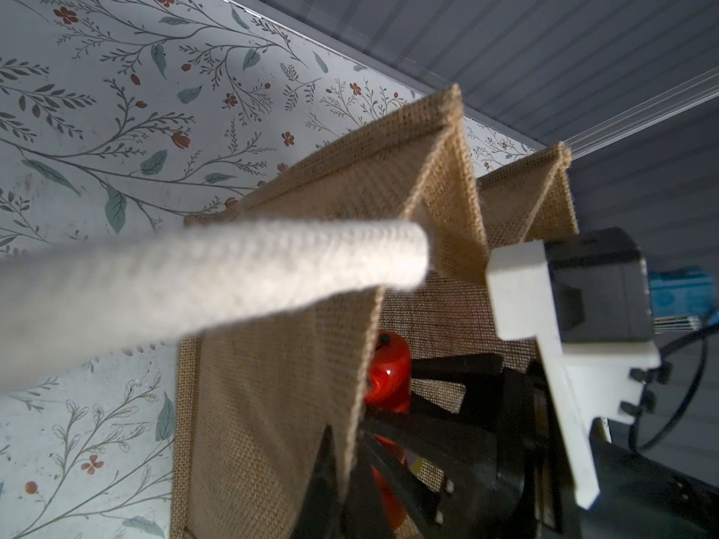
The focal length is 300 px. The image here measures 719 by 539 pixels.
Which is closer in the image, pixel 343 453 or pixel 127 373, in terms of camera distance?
pixel 343 453

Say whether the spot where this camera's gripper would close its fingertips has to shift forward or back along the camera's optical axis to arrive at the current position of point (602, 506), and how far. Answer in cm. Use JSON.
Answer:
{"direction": "forward", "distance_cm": 2.8}

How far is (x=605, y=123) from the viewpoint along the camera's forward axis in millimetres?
702

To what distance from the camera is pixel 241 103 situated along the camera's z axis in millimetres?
333

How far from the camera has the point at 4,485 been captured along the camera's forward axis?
18.8cm

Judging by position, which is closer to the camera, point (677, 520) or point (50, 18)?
point (677, 520)

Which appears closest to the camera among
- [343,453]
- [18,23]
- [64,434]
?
[343,453]

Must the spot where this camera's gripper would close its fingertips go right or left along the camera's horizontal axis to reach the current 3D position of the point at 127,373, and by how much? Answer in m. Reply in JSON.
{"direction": "left", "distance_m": 0.185}

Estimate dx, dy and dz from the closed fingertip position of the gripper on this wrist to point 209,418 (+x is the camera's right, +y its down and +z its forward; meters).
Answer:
(-0.104, 0.052, 0.119)

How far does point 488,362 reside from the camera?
16.9 centimetres

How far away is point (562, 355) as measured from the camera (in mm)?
110

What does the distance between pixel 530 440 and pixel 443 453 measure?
0.038 meters

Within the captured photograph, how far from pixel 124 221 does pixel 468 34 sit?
20.73 inches

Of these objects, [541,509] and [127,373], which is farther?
[127,373]

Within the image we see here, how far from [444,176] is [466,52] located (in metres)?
0.521

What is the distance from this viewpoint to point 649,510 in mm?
121

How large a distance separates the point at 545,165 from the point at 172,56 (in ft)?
1.169

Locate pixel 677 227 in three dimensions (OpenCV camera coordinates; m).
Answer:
(0.613, -0.077, 0.630)

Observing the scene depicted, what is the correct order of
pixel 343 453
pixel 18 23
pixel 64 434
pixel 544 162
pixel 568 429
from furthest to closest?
pixel 18 23 → pixel 64 434 → pixel 544 162 → pixel 568 429 → pixel 343 453

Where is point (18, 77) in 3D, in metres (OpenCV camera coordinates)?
(-0.280, -0.148, 0.226)

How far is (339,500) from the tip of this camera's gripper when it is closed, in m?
0.027

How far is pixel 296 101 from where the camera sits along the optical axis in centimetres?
37.6

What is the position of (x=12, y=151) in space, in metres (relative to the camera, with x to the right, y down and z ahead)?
(-0.273, -0.087, 0.217)

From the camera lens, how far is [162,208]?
27.0 centimetres

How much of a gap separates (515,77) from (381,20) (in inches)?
10.90

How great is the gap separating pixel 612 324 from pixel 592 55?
63.2 cm

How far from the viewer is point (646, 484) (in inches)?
5.06
